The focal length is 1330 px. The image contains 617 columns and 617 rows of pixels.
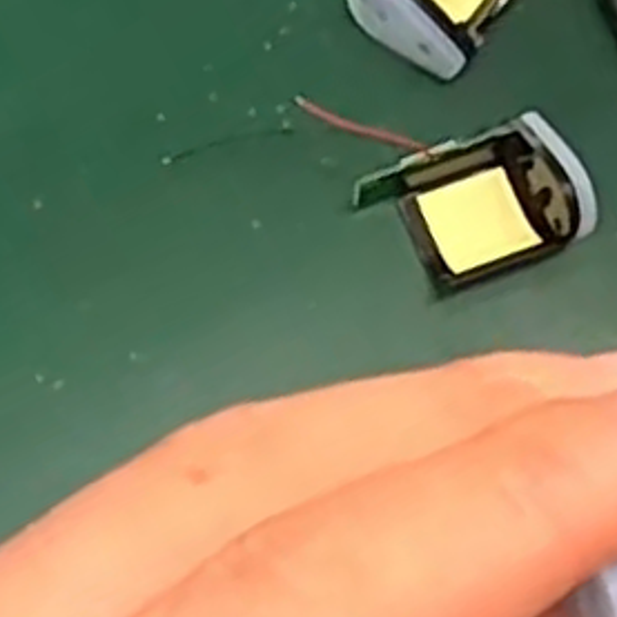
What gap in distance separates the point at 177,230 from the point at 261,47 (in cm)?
5.8

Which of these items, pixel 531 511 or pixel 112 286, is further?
pixel 112 286

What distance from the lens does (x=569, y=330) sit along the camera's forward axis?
349mm

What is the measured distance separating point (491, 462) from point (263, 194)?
24.6cm

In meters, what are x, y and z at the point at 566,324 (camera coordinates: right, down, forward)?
(0.066, 0.004, 0.350)

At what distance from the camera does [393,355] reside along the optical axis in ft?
1.134

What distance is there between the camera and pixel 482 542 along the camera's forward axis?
11.0 centimetres

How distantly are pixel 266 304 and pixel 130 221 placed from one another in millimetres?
42

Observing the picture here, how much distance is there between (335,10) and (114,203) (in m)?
0.084

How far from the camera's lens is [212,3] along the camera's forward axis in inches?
14.57

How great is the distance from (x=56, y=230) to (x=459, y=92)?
11.7 centimetres

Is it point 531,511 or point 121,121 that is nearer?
point 531,511

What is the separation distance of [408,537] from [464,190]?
258mm

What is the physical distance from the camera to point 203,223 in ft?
1.153

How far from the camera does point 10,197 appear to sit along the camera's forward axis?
343 mm

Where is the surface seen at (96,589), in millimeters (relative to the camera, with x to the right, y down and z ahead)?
(-18, 24, 114)

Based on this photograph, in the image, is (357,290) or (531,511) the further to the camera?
(357,290)

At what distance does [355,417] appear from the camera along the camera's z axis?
0.129m

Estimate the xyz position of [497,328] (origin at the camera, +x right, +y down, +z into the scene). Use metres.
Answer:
(0.048, 0.005, 0.347)

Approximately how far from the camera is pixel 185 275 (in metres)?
0.347

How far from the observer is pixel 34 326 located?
338mm
